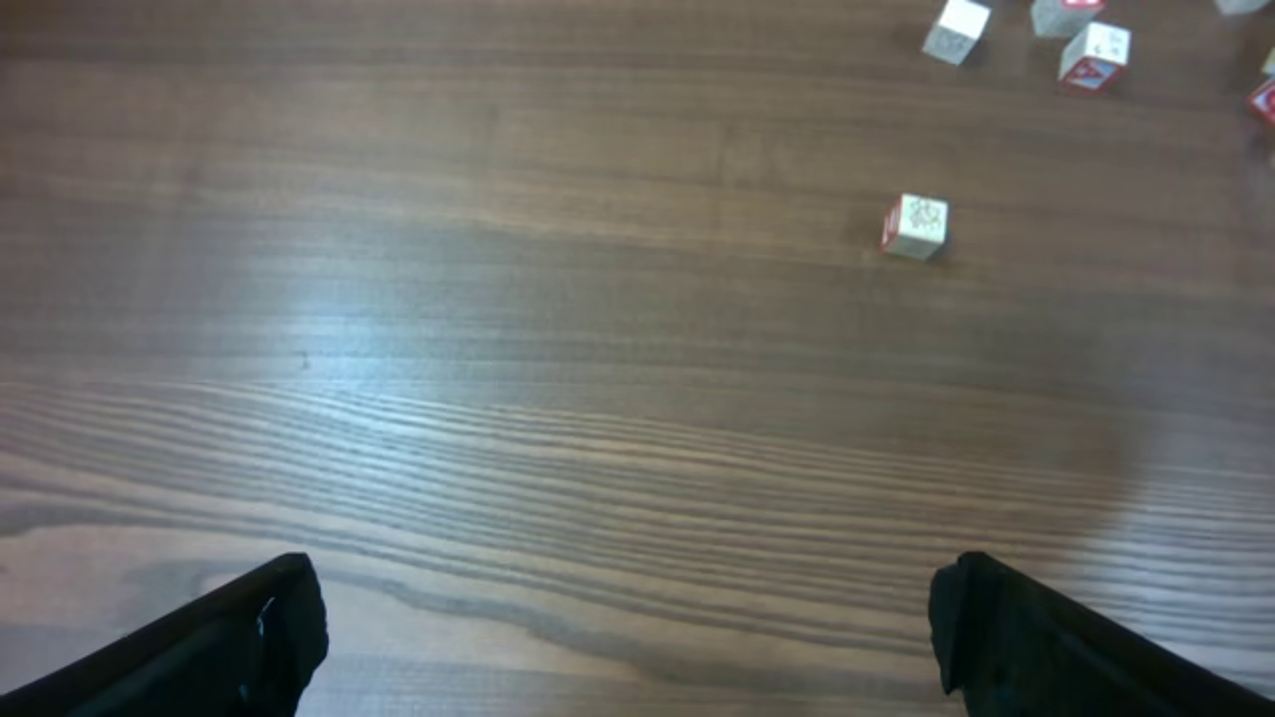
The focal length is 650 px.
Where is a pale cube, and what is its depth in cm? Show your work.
Position in the image: (913, 238)
Edges: (887, 221), (944, 232)
Size in the image = √((944 − 887)² + (232 − 221)²) = 58 px
Real size ≈ 3.5 cm
Distance from the camera = focal length × real size ÷ size in the image = 650 × 3.5 ÷ 58 = 39.2 cm
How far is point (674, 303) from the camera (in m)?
0.43
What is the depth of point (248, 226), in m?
0.43
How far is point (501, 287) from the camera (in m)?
0.43
